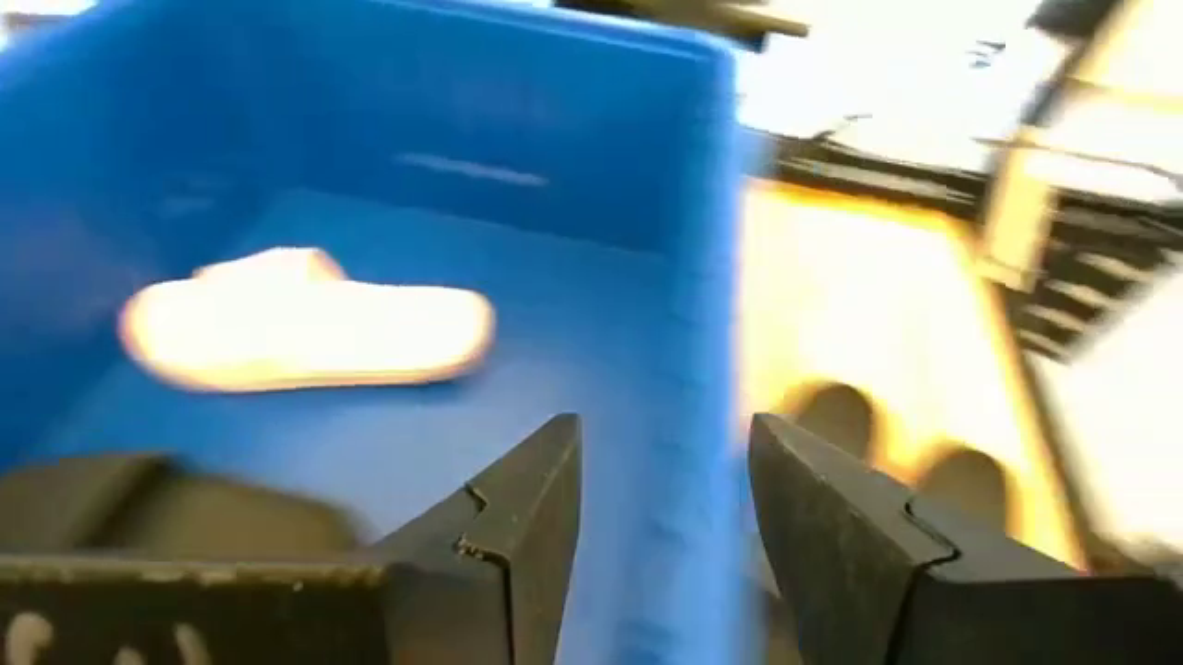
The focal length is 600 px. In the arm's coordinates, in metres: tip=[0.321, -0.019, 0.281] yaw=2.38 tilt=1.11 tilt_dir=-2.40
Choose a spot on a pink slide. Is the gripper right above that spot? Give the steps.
Pink slide: pixel (304, 324)
Where the gripper would land: below the image
Gap right in the image ≈ -0.194 m
Gap up in the image ≈ 0.242 m
Image right, in the arm's axes = (cos(yaw), sin(yaw)) = (cos(2.38), sin(2.38)) = (-0.724, 0.690)
Image up, in the arm's axes = (-sin(yaw), cos(yaw)) = (-0.690, -0.724)
Move = gap right × image right + gap up × image up = -0.194 × (-0.724, 0.690) + 0.242 × (-0.690, -0.724) = (-0.027, -0.309) m
Goal = tip + move = (0.321, -0.019) + (-0.027, -0.309) = (0.294, -0.328) m
Distance to move = √((-0.027)² + (-0.309)²) = 0.310 m
Lined up (within 0.02 m)? 0.310 ≥ 0.02, so no
